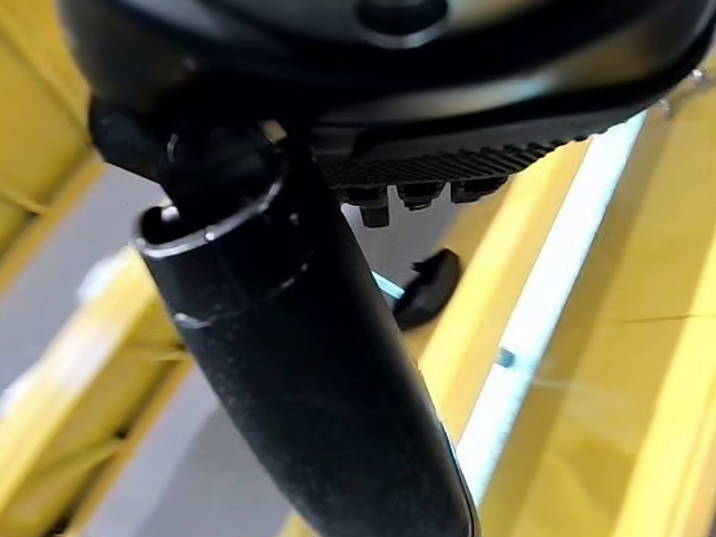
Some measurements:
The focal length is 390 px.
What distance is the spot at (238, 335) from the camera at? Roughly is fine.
Around 7 centimetres
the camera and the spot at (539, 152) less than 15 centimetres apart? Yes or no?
Yes
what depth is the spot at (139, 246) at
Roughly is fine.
Around 6 centimetres
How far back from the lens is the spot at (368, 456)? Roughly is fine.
Around 8 centimetres
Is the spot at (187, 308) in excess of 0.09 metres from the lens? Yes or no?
No
